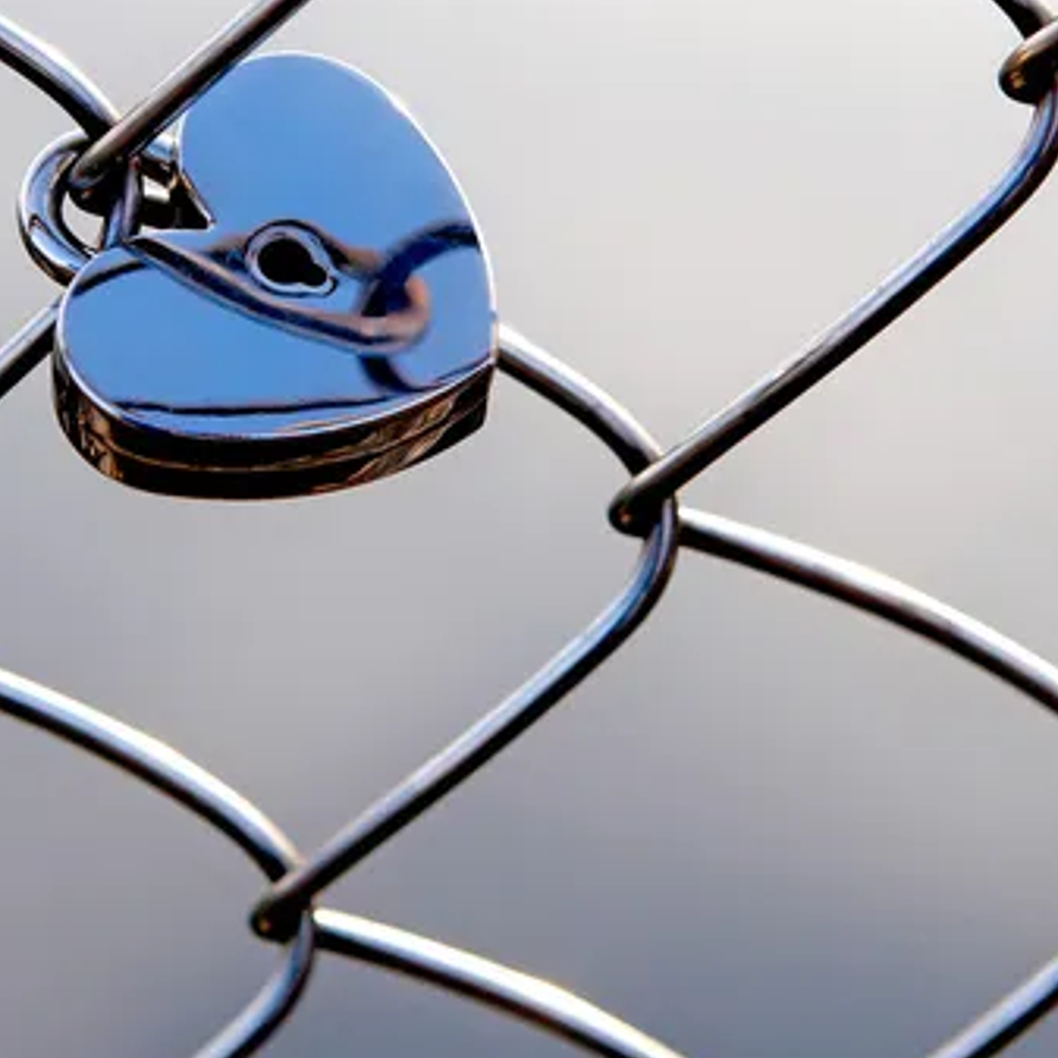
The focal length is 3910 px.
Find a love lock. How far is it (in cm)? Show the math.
Location: (284, 299)
Edge pixels: (127, 481), (422, 136)
Size in pixels = sqrt((422 - 127)^2 + (481 - 136)^2) = 454 px
Physical size ≈ 3.6 cm
Distance from the camera = focal length * physical size / size in pixels = 3910 * 3.6 / 454 = 31.0 cm
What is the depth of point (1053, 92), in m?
0.33
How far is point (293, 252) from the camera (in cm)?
31.3
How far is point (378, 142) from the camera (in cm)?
31.4
